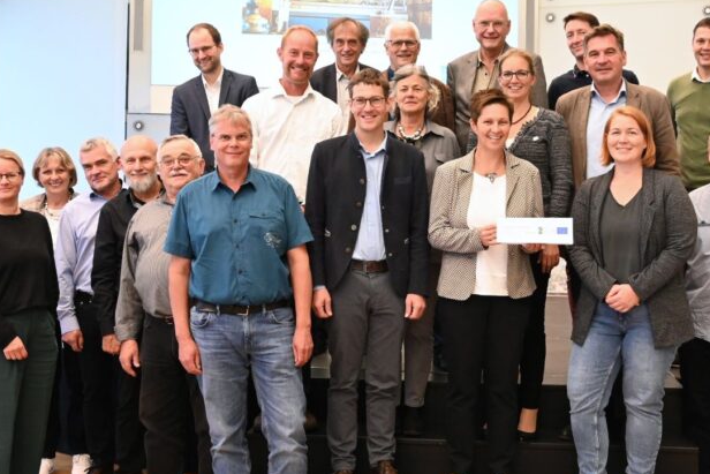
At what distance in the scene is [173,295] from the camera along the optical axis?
3500 mm

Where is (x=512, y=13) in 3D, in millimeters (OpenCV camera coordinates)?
(1258, -1789, 7221)

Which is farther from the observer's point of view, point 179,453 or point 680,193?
point 179,453

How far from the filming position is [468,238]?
345 centimetres

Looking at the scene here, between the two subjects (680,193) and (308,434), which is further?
(308,434)

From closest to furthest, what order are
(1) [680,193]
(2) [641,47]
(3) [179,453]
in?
(1) [680,193], (3) [179,453], (2) [641,47]

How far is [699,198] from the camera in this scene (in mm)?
3668

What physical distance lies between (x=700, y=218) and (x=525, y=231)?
85cm

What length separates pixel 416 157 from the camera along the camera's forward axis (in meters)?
3.57

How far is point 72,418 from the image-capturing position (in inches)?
192

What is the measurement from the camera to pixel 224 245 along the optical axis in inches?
133

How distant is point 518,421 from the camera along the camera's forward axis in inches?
150

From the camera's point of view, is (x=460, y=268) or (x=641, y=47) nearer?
(x=460, y=268)

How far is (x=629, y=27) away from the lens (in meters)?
7.11

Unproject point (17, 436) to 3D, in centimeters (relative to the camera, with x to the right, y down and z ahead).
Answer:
(-141, 84, 400)

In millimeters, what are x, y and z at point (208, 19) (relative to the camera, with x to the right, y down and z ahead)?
(-1146, -1711, 7288)

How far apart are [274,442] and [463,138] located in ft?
4.99

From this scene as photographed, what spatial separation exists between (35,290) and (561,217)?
7.12 feet

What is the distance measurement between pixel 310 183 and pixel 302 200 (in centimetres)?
44

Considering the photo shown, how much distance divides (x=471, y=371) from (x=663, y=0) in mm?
4692

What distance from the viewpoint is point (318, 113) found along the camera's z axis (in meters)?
4.17

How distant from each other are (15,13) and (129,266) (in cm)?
446

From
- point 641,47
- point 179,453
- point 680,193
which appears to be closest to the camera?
point 680,193
